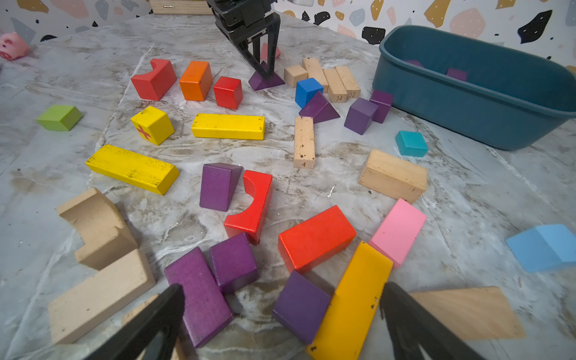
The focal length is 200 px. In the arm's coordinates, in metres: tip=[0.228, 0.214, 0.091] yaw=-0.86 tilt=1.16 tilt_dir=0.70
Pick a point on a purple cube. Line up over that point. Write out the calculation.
Purple cube: at (302, 301)
Where the gripper would land: (282, 311)
Error right in the image ≈ 0.014 m
Error up in the image ≈ 0.005 m
Image right, in the arm's axes = (cos(yaw), sin(yaw)) = (cos(-0.86), sin(-0.86)) = (0.652, -0.758)
Image up, in the arm's axes = (-sin(yaw), cos(yaw)) = (0.758, 0.652)
Move = error right · image right + error up · image up = 0.014 · (0.652, -0.758) + 0.005 · (0.758, 0.652) = (0.013, -0.007) m
New position = tip + move = (0.228, 0.214) + (0.013, -0.007) = (0.241, 0.207) m
Length of the move = √(0.013² + (-0.007)²) = 0.015 m
Lined up before the move (within 0.02 m)? 0.015 < 0.02, so yes
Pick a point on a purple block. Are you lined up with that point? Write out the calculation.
Purple block: at (208, 315)
Where the gripper would land: (282, 311)
Error right in the image ≈ -0.050 m
Error up in the image ≈ -0.001 m
Image right, in the arm's axes = (cos(yaw), sin(yaw)) = (cos(-0.86), sin(-0.86)) = (0.652, -0.758)
Image up, in the arm's axes = (-sin(yaw), cos(yaw)) = (0.758, 0.652)
Move = error right · image right + error up · image up = -0.050 · (0.652, -0.758) + (-0.001) · (0.758, 0.652) = (-0.033, 0.037) m
New position = tip + move = (0.228, 0.214) + (-0.033, 0.037) = (0.195, 0.251) m
Length of the move = √((-0.033)² + 0.037²) = 0.050 m
Lined up (within 0.02 m)? 0.050 ≥ 0.02, so no
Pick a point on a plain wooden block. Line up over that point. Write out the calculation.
Plain wooden block: at (391, 175)
Where the gripper would land: (282, 311)
Error right in the image ≈ 0.109 m
Error up in the image ≈ 0.112 m
Image right, in the arm's axes = (cos(yaw), sin(yaw)) = (cos(-0.86), sin(-0.86)) = (0.652, -0.758)
Image up, in the arm's axes = (-sin(yaw), cos(yaw)) = (0.758, 0.652)
Move = error right · image right + error up · image up = 0.109 · (0.652, -0.758) + 0.112 · (0.758, 0.652) = (0.156, -0.010) m
New position = tip + move = (0.228, 0.214) + (0.156, -0.010) = (0.384, 0.204) m
Length of the move = √(0.156² + (-0.010)²) = 0.156 m
Lined up before the move (within 0.02 m)? 0.156 ≥ 0.02, so no
